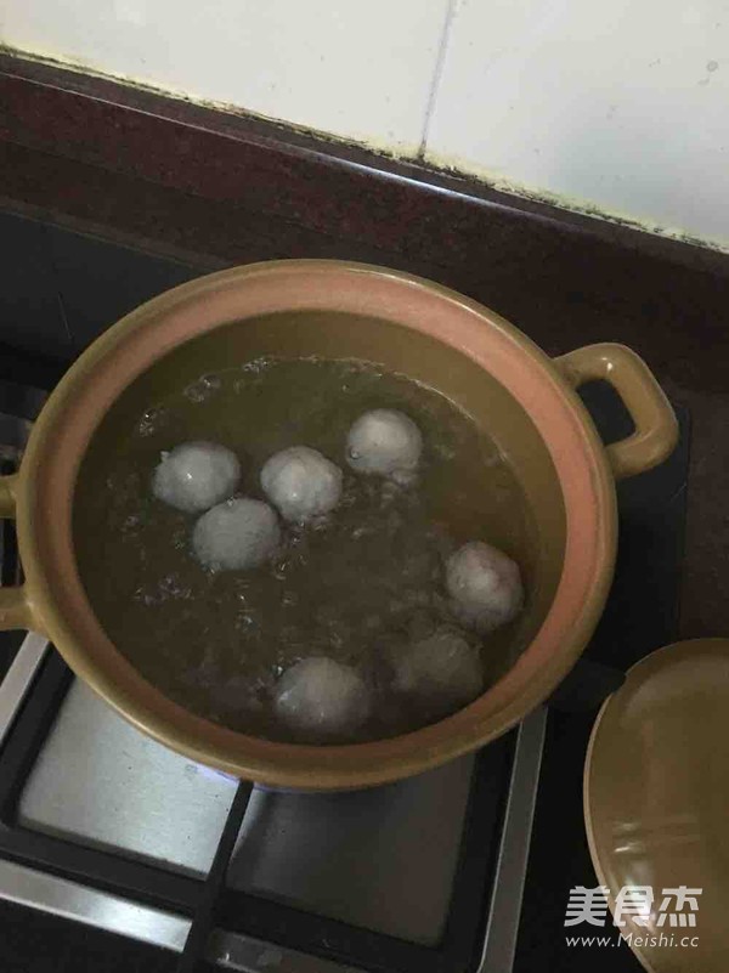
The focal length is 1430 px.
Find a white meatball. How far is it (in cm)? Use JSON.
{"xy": [322, 699], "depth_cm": 55.8}
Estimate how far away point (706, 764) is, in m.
0.614
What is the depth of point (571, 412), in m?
0.574
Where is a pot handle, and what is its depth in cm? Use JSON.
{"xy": [634, 401], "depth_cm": 58.2}
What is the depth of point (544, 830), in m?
0.627
